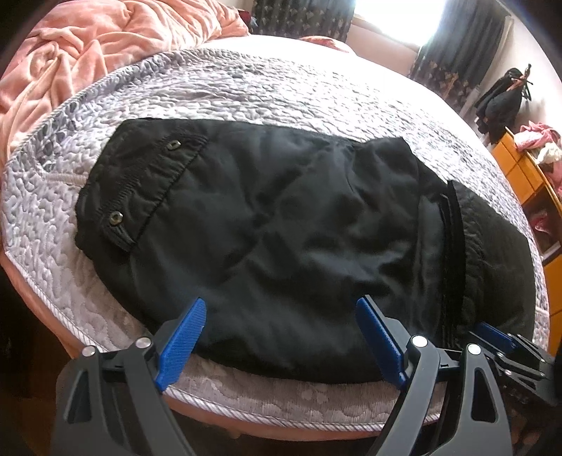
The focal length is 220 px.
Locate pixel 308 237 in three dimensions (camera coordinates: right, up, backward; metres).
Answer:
(0.022, 0.000, -0.164)

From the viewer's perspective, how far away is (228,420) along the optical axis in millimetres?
117

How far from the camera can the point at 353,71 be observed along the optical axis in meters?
0.50

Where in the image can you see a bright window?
(397,17)

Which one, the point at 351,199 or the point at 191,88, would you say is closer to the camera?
the point at 351,199

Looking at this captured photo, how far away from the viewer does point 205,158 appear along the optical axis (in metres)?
0.17

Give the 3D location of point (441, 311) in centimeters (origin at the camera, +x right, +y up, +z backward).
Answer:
(15.2, -7.0, -15.3)

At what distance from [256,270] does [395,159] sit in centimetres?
17.7

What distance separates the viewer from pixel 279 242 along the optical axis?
0.528 ft

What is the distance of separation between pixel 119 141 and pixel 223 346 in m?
0.22

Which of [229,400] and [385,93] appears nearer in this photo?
[229,400]

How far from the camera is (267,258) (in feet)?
0.51

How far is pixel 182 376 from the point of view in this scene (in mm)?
126

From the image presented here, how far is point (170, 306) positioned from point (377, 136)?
0.35 m

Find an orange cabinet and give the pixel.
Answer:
[527,175]

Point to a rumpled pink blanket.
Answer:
(87,46)

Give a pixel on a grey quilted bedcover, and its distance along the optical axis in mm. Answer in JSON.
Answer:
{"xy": [218, 84], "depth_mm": 316}

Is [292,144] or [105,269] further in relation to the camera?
[292,144]

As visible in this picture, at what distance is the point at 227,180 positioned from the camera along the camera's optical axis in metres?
0.17

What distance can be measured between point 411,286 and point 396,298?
22 mm

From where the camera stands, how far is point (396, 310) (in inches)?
5.92
